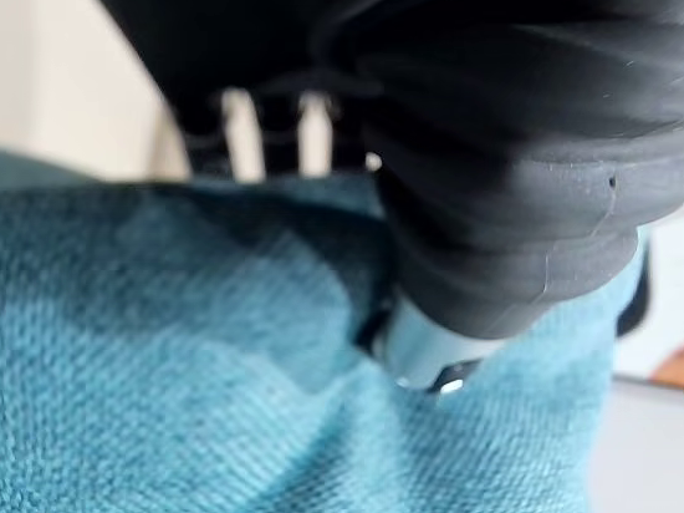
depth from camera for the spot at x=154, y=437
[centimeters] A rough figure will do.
around 9 cm
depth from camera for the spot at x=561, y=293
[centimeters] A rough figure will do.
around 7 cm
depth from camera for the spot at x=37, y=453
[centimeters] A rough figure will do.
around 8 cm
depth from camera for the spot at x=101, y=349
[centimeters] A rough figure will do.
around 9 cm
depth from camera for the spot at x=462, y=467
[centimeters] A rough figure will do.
around 9 cm
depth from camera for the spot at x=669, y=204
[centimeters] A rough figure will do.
around 7 cm
